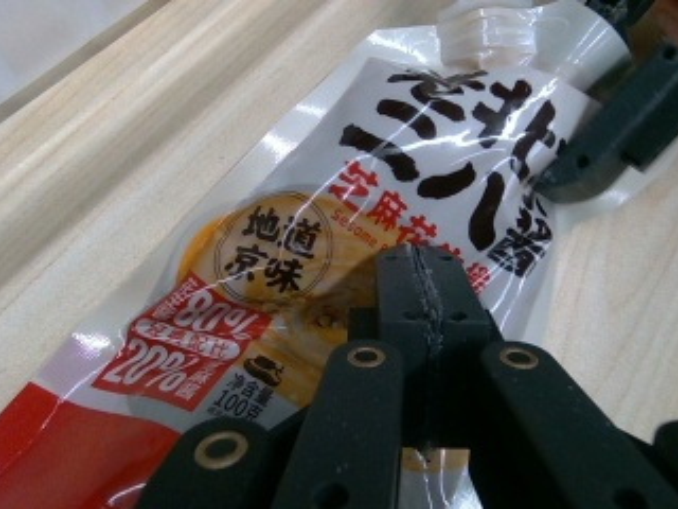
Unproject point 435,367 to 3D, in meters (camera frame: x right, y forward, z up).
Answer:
(0.015, 0.072, -0.018)

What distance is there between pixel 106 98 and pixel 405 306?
0.315 ft

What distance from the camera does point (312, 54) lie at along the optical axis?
0.14 metres

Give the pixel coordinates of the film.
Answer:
[331, 268]

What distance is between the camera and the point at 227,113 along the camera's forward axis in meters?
0.12

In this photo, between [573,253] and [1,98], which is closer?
[1,98]

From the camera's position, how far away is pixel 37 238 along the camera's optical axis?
10.7 cm

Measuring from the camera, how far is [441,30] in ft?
0.36

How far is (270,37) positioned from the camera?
135 mm

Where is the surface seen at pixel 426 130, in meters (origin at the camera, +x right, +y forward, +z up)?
(0.016, 0.085, 0.023)

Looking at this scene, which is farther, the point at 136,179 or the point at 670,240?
the point at 670,240

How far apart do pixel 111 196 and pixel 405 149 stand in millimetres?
72

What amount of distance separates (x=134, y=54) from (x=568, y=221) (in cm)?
12.9

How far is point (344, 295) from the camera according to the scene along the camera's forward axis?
8.7 cm

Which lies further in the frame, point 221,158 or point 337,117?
point 221,158

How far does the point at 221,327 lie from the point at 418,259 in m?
0.04

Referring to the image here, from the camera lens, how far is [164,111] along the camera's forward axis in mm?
122

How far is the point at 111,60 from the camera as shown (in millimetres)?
124
